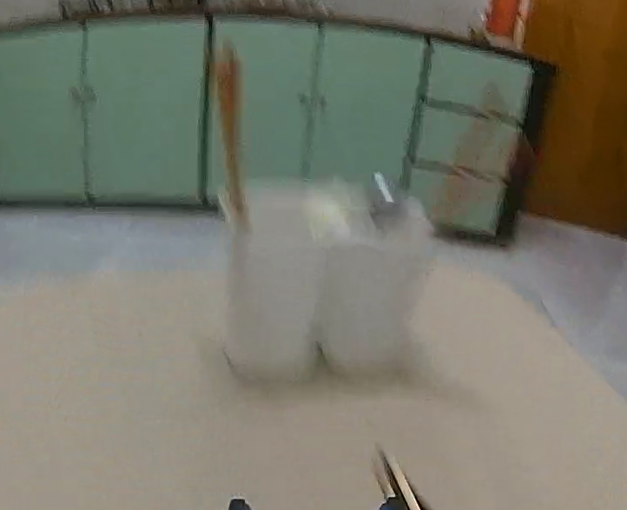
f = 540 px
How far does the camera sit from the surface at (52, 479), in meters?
Roughly 0.28 meters.
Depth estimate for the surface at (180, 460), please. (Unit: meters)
Roughly 0.31 meters.
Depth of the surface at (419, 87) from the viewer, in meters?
Roughly 1.77 meters.
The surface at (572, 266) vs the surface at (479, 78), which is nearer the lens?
The surface at (479, 78).
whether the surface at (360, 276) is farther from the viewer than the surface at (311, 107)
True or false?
False.
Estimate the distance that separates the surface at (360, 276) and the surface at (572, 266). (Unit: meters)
Roughly 1.95 meters.
